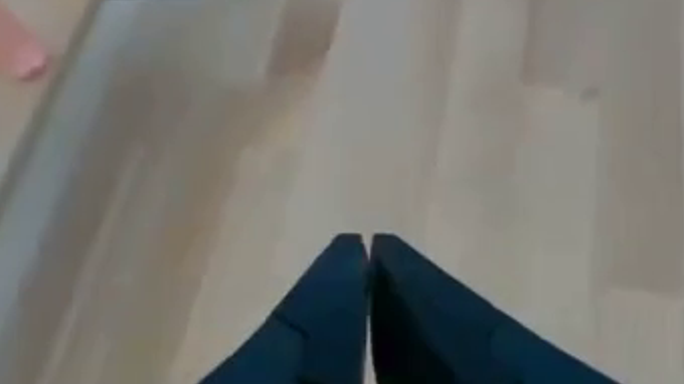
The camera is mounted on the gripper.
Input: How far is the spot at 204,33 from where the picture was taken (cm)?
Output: 53.1
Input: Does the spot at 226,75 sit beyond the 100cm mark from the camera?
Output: no
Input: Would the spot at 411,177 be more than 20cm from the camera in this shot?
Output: yes
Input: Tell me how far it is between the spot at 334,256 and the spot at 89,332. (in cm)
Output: 38.2
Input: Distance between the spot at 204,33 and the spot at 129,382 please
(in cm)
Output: 28.2
